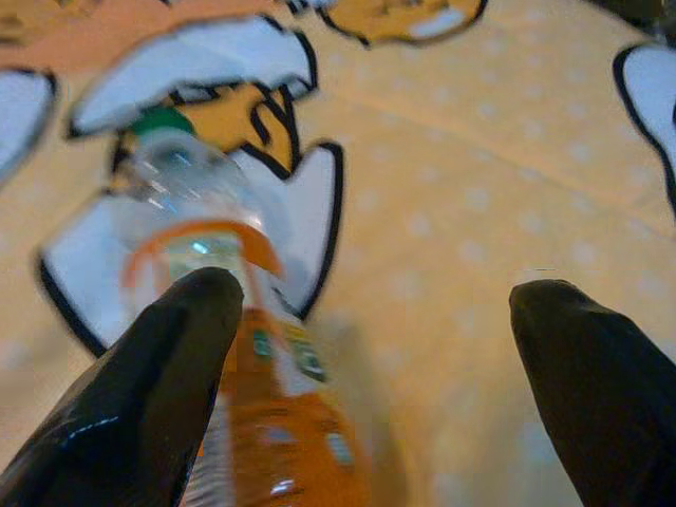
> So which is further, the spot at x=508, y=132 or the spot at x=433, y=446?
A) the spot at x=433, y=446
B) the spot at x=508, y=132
B) the spot at x=508, y=132
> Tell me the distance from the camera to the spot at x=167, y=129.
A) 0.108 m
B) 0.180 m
B) 0.180 m
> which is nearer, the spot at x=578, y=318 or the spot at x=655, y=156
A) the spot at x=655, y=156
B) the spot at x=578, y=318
B) the spot at x=578, y=318
